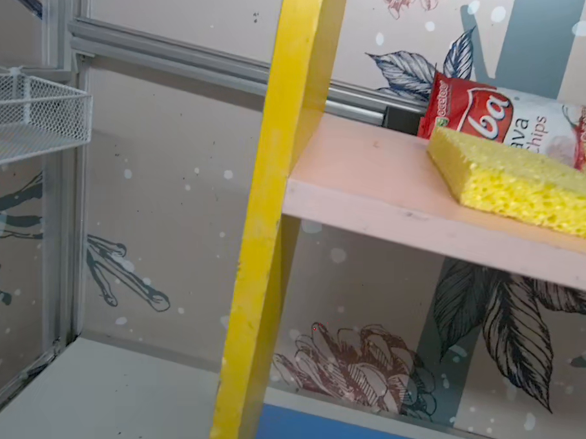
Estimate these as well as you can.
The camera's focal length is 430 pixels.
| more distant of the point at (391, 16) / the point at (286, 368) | the point at (286, 368) |
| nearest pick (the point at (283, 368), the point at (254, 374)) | the point at (254, 374) |
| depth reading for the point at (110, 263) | 0.695 m |
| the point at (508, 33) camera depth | 0.531 m |
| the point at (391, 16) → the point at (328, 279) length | 0.348 m |
